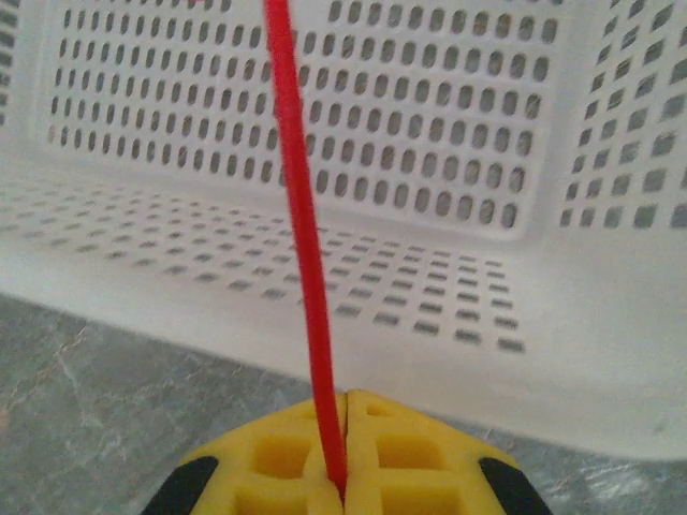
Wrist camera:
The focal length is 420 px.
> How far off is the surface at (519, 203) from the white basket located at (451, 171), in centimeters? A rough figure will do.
3cm.
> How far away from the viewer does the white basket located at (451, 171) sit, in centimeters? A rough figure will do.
19cm.
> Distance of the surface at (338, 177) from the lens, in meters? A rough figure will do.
0.20m.
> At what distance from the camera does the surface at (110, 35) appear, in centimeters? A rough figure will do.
22cm.
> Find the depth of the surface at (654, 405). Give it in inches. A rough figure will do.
3in.
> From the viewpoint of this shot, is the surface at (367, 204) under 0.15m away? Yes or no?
No.
